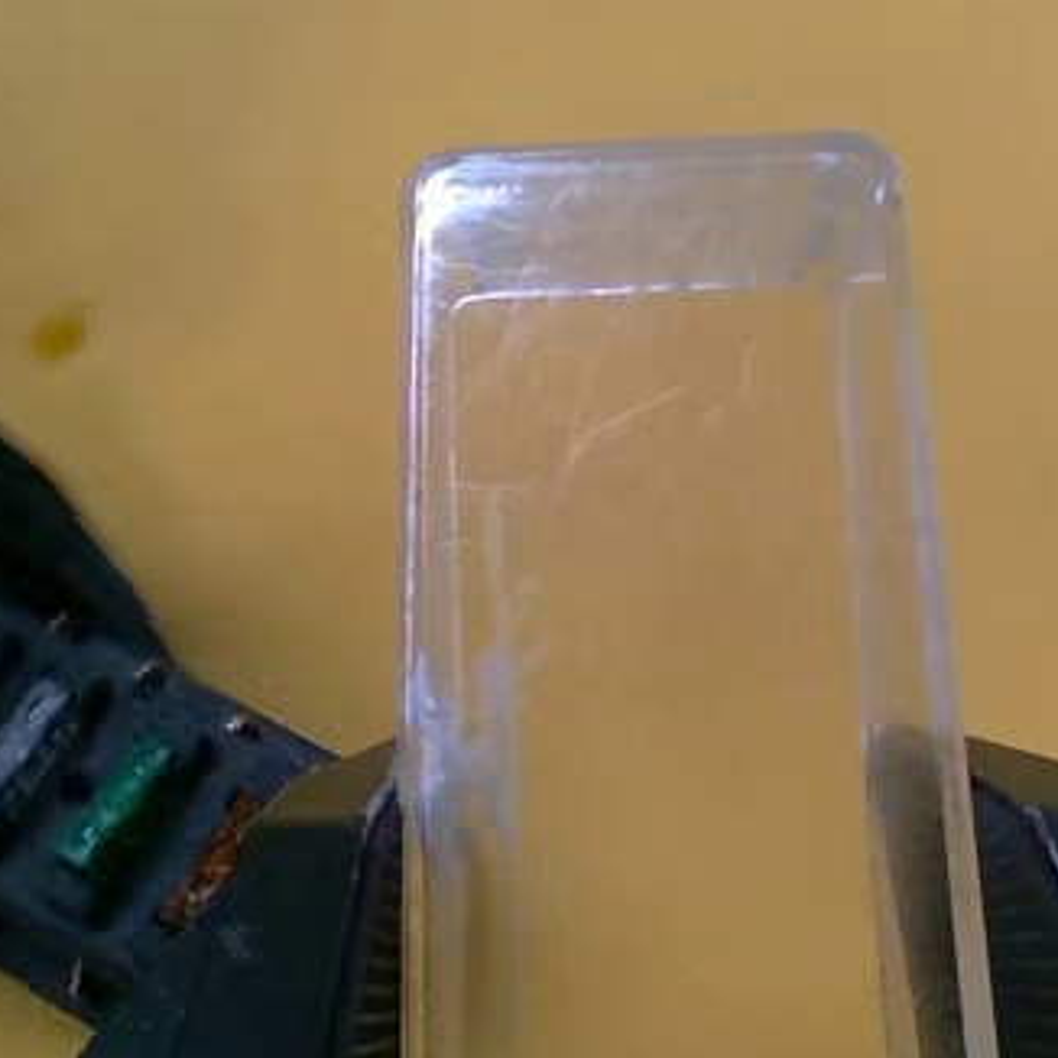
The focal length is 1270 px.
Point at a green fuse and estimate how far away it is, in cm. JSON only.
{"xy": [98, 842], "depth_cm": 17.1}
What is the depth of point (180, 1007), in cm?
6.5
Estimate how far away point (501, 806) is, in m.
0.10
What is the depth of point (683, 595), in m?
0.10
